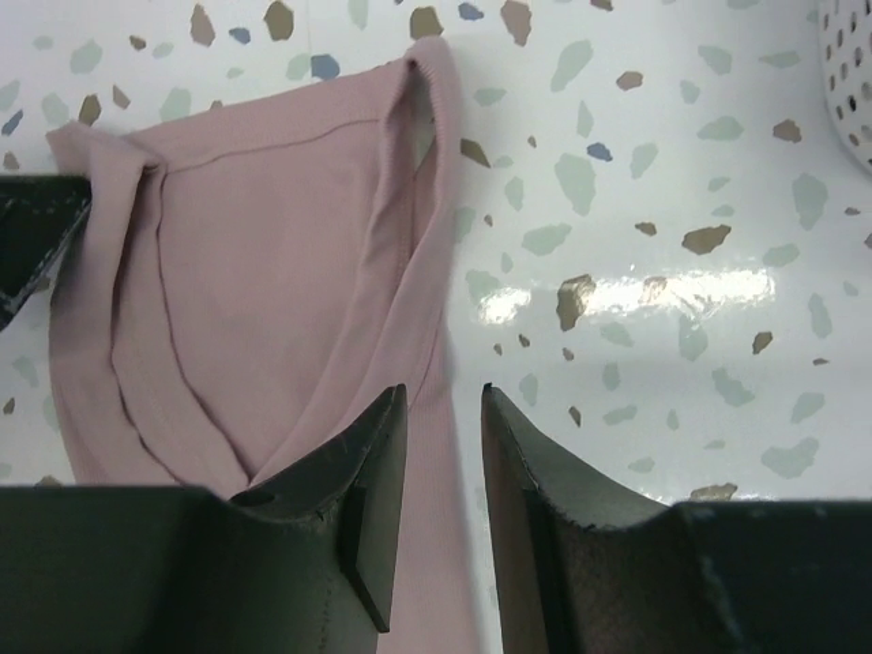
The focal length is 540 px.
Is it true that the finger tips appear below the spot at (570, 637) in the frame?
no
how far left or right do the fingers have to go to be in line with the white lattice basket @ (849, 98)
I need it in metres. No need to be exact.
0.15m right
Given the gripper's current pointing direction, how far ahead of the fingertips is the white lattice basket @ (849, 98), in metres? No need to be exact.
0.11m
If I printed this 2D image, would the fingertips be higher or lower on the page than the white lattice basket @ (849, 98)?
lower
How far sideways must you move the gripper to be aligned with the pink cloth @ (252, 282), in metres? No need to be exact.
0.09m left
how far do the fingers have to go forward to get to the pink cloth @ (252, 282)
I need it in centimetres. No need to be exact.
10cm
